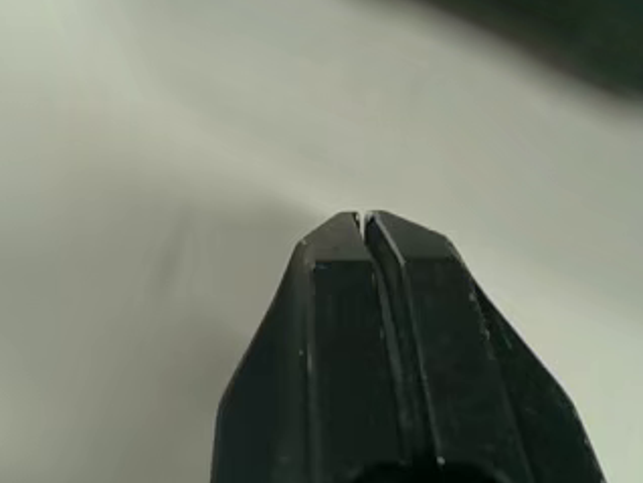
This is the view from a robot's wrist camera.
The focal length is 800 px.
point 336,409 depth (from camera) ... 0.063 m.
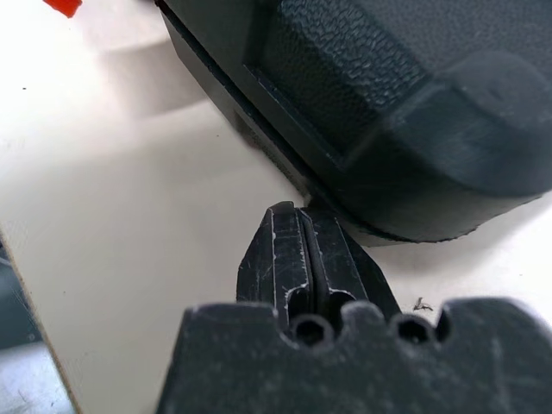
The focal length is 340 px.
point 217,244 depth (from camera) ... 0.109 m.
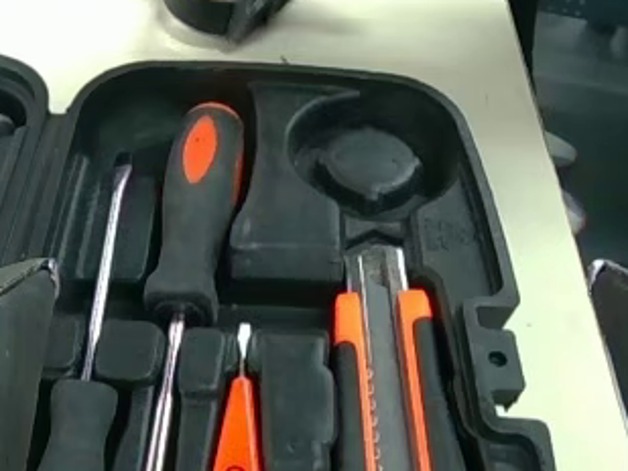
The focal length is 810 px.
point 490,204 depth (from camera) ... 0.265 m.
